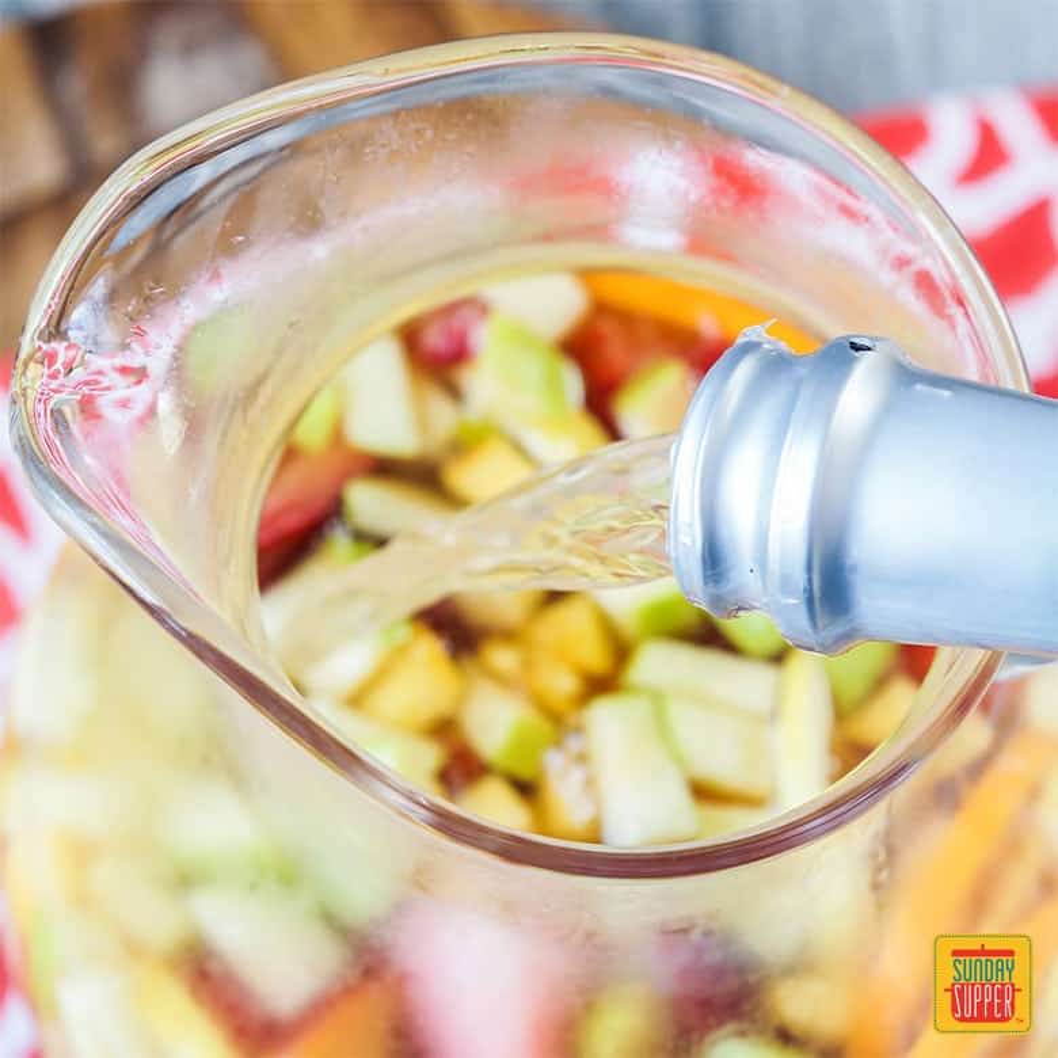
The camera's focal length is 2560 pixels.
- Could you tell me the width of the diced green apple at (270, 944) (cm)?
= 1.3
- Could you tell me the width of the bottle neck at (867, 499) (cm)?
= 2.8
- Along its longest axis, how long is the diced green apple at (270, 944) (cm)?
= 2.1
